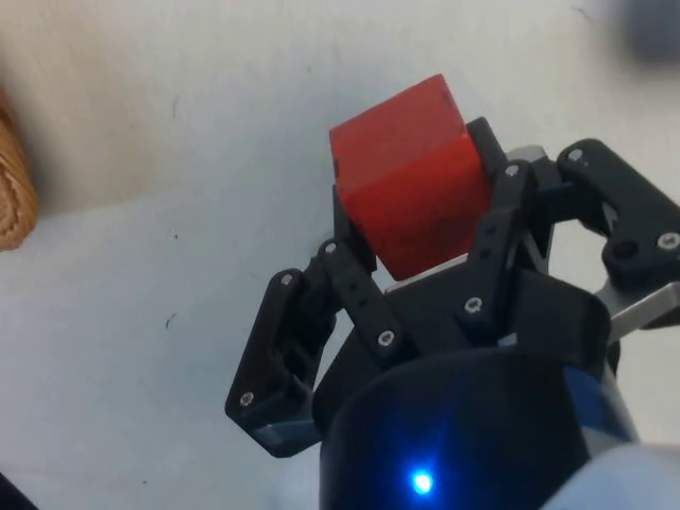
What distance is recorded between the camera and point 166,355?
511 mm

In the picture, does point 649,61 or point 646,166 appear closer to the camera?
point 649,61

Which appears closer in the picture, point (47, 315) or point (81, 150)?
point (81, 150)

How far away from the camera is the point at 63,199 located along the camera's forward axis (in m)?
0.419

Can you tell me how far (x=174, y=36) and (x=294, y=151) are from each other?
9.3cm

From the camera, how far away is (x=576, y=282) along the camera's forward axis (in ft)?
1.520

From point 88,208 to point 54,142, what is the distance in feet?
0.159

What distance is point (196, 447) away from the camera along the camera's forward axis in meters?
0.587

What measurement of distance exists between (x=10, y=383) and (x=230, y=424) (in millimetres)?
181

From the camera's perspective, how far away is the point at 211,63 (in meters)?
0.362

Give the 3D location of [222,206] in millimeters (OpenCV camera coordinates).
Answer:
(-78, -39, 423)

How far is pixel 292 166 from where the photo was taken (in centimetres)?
40.4

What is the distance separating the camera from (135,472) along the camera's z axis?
0.610 metres

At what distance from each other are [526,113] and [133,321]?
314 millimetres

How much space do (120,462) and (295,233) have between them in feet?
1.029

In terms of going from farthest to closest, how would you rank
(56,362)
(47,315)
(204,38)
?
(56,362), (47,315), (204,38)

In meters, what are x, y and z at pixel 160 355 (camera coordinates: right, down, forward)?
(-0.143, 0.070, 0.511)

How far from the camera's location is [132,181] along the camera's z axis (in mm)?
410

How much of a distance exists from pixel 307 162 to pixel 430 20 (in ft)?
0.360

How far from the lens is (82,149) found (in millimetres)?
396

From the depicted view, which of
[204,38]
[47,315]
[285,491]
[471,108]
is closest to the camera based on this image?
[204,38]

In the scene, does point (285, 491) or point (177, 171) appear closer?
point (177, 171)

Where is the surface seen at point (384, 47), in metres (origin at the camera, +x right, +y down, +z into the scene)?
(0.023, -0.121, 0.357)
